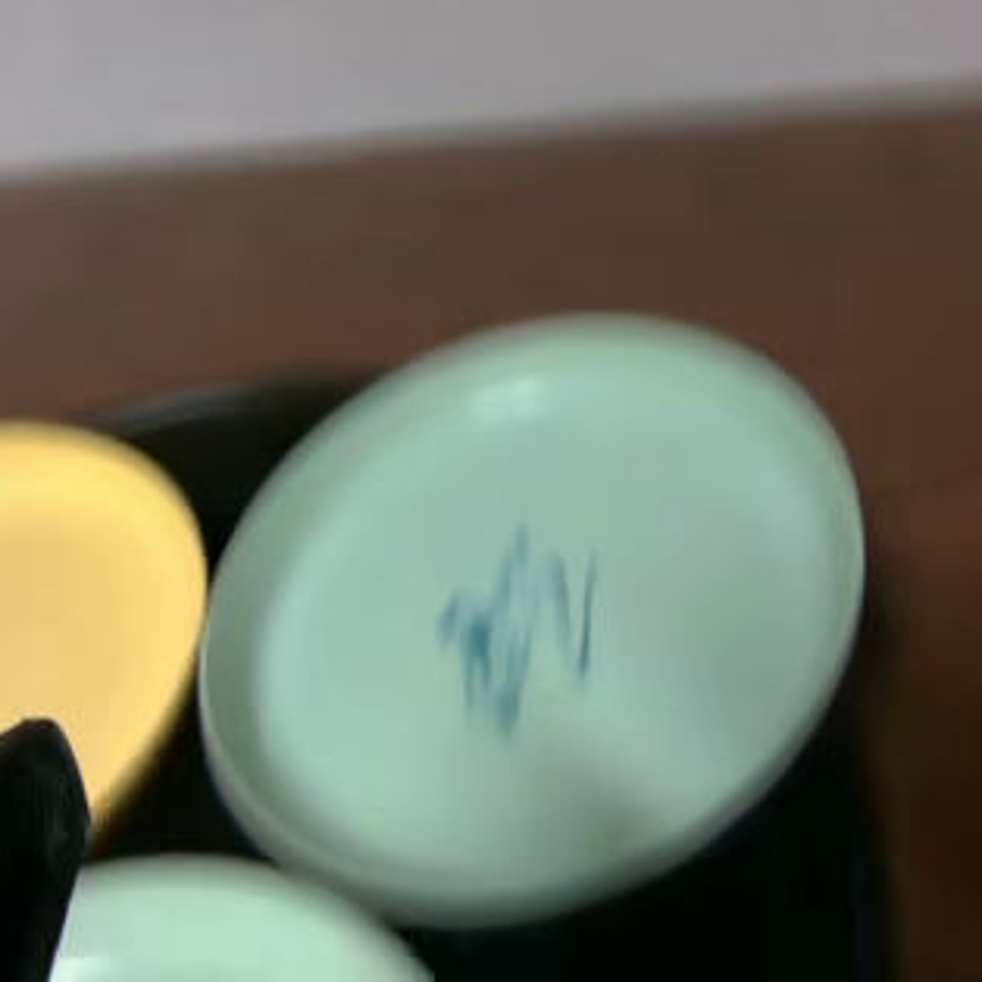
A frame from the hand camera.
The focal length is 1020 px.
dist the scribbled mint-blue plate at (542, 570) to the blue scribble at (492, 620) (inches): 0.8
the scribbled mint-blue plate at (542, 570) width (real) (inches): 6.9
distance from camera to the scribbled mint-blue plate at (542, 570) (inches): 11.3
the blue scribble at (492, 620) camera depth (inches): 11.0
